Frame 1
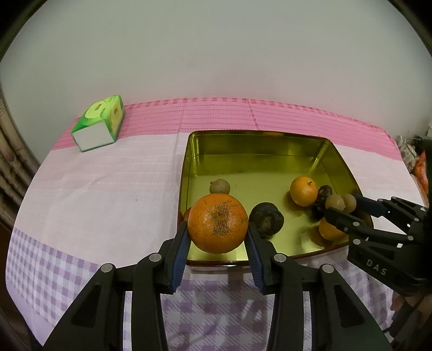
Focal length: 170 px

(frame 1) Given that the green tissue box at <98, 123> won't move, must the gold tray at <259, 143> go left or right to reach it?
Left.

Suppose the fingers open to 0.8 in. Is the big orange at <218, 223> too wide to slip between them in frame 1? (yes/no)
Yes.

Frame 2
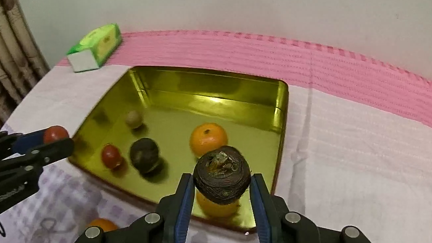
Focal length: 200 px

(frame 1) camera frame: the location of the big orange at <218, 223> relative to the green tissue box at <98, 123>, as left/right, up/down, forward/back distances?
Right by 9.0 in / down by 5.5 in / back by 5.8 in.

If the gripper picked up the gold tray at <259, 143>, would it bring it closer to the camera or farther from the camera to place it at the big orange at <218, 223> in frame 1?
Closer.

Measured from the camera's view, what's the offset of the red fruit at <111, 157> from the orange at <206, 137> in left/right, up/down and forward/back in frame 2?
Left by 4.5 in / down by 1.0 in / forward by 0.2 in.

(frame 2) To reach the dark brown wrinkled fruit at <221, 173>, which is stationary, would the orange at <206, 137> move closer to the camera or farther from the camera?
Closer.

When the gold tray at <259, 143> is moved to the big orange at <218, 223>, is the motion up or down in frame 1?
Down.

